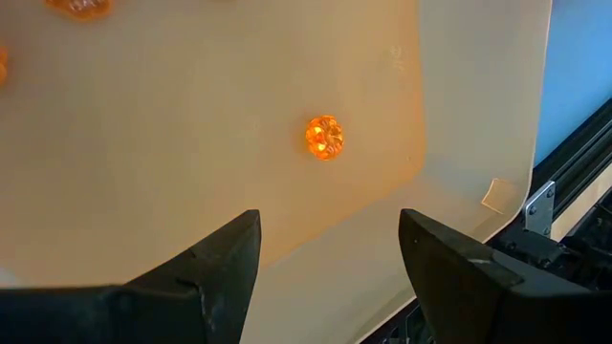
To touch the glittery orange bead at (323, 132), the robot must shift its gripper 0.0 in to the left, 0.6 in up and 2.7 in forward.
